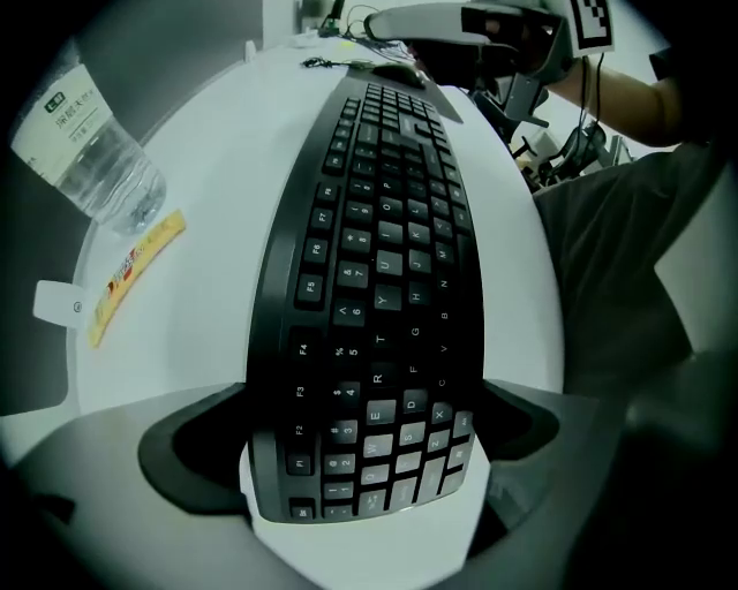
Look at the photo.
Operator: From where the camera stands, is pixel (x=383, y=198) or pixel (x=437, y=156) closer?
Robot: pixel (x=383, y=198)
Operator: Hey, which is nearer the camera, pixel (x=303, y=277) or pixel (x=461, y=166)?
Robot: pixel (x=303, y=277)
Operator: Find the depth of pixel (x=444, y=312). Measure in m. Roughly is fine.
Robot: about 0.11 m
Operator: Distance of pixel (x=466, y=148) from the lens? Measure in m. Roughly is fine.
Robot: about 0.19 m
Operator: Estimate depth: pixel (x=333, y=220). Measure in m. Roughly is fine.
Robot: about 0.10 m
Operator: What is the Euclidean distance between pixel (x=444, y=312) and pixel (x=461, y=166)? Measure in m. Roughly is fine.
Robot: about 0.19 m
